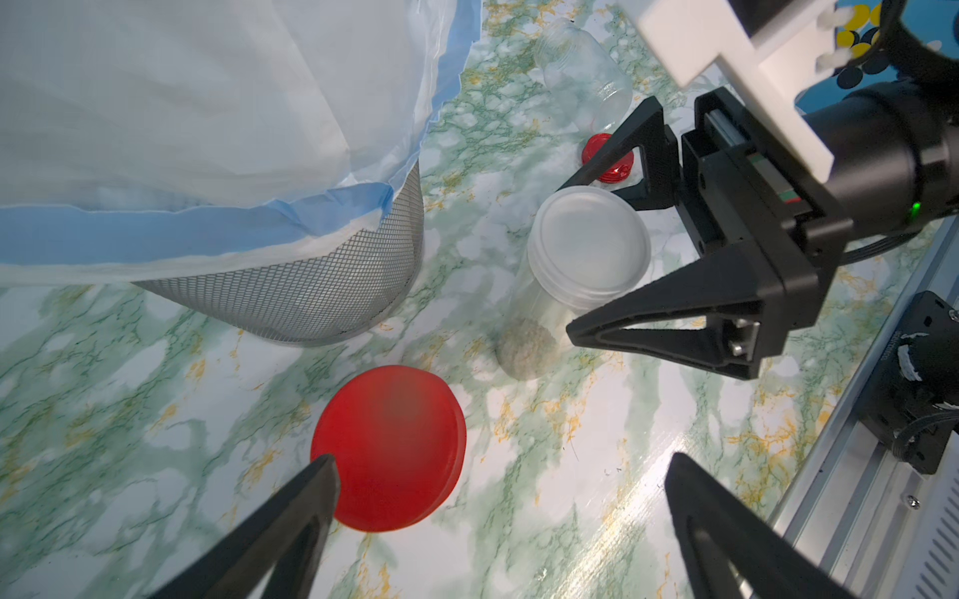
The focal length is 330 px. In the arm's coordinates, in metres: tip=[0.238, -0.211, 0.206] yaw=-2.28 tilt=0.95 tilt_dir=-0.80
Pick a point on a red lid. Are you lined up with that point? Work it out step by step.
Red lid: pixel (391, 429)
Where the gripper would land if lowered straight down: (463, 468)
Offset right in the image ≈ -0.041 m
Offset up in the image ≈ 0.015 m
Image right, in the arm's axes = (cos(yaw), sin(yaw)) = (cos(-2.28), sin(-2.28)) = (-0.651, -0.759)
Image up, in the arm's axes = (-sin(yaw), cos(yaw)) = (0.759, -0.651)
Move = offset right × image right + offset up × image up = -0.041 × (-0.651, -0.759) + 0.015 × (0.759, -0.651) = (0.038, 0.021) m
Goal = tip + move = (0.238, -0.211) + (0.038, 0.021) = (0.276, -0.190) m
Distance to move = √(0.038² + 0.021²) = 0.043 m
Lined up (within 0.02 m)? 0.043 ≥ 0.02, so no
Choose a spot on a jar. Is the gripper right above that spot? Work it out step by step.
Jar: pixel (584, 263)
Where the gripper would land if lowered straight down: (463, 468)
Offset right in the image ≈ 0.044 m
Offset up in the image ≈ 0.079 m
Image right, in the arm's axes = (cos(yaw), sin(yaw)) = (cos(-2.28), sin(-2.28)) = (-0.651, -0.759)
Image up, in the arm's axes = (-sin(yaw), cos(yaw)) = (0.759, -0.651)
Move = offset right × image right + offset up × image up = 0.044 × (-0.651, -0.759) + 0.079 × (0.759, -0.651) = (0.031, -0.085) m
Goal = tip + move = (0.238, -0.211) + (0.031, -0.085) = (0.269, -0.296) m
Distance to move = √(0.031² + (-0.085)²) = 0.090 m
Lined up (within 0.02 m)? 0.090 ≥ 0.02, so no
